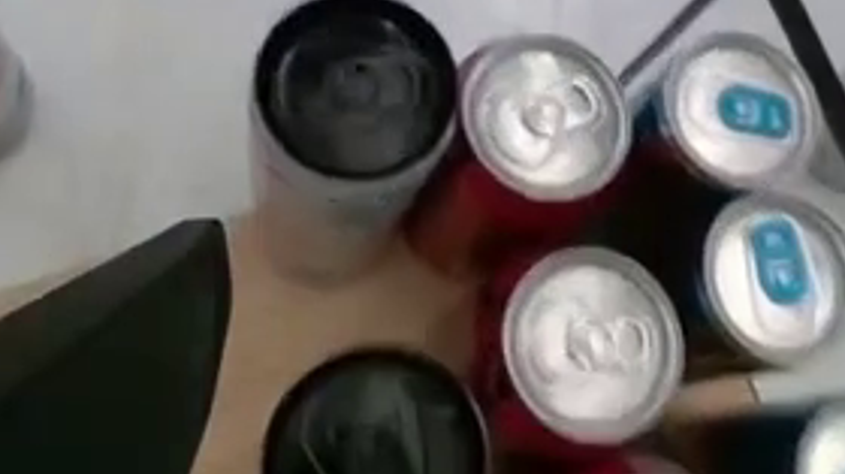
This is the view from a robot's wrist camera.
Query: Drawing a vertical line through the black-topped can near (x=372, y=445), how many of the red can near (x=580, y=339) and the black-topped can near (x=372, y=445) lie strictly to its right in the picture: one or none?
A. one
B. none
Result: A
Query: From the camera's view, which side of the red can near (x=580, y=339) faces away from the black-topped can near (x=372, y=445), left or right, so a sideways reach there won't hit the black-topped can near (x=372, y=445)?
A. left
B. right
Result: B
